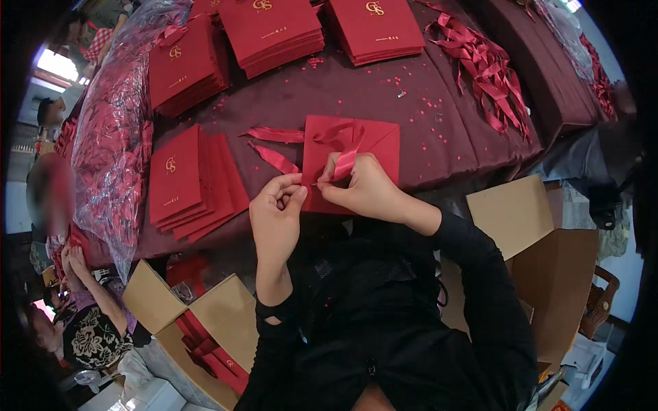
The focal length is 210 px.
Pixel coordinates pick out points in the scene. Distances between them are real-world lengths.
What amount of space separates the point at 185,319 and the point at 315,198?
0.736m

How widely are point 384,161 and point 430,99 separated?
0.478 ft

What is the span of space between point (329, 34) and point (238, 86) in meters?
0.196

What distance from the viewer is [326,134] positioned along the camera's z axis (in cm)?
27.8

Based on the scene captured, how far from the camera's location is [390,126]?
0.285 meters

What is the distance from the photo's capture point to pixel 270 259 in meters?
0.243

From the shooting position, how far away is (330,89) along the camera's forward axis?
29.6 centimetres

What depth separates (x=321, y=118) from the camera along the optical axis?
0.277 metres

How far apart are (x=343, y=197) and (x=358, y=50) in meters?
0.242

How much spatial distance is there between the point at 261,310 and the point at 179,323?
0.601m

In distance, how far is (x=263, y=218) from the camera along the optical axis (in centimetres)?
23.8

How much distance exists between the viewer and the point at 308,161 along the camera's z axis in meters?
0.277

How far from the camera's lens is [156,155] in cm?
29.8

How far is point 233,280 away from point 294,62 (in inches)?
20.57

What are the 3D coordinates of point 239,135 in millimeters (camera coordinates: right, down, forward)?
(-144, -115, 306)

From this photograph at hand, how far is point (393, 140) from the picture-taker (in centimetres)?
28.8

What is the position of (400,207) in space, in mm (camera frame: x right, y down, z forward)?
(87, 1, 244)

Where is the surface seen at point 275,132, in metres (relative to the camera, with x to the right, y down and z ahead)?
(-0.081, -0.113, 0.301)
